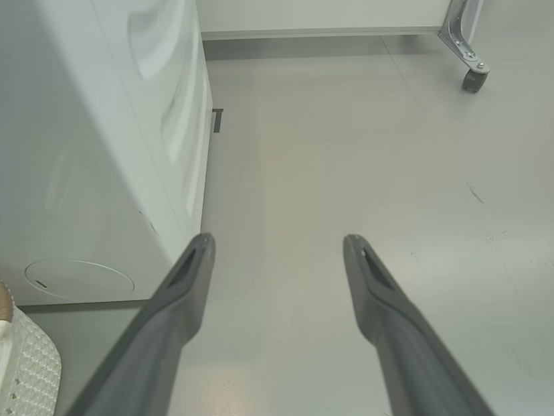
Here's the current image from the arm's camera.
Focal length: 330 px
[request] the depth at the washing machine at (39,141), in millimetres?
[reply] 196 mm.
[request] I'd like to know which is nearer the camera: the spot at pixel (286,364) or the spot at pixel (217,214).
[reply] The spot at pixel (286,364).
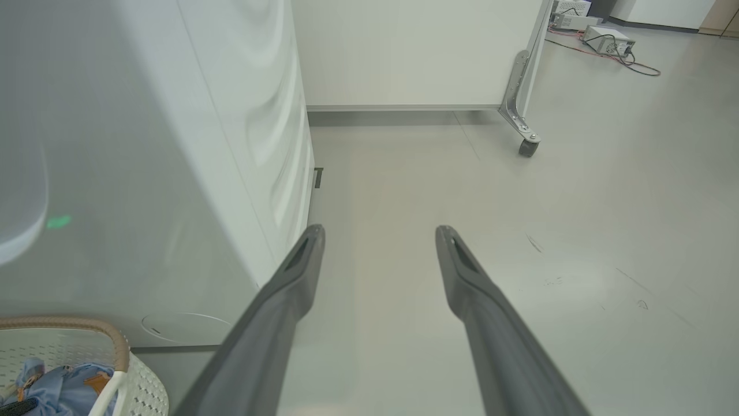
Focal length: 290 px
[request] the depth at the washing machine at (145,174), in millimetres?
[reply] 175 mm.
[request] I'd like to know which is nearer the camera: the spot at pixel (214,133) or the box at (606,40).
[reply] The spot at pixel (214,133).
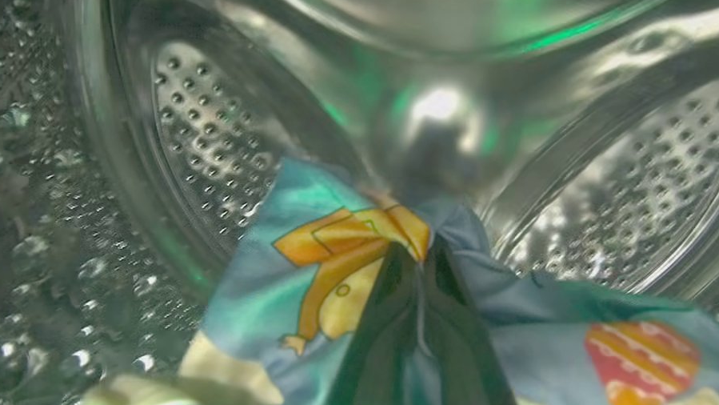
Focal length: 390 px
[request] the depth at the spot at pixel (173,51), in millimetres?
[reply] 267 mm.
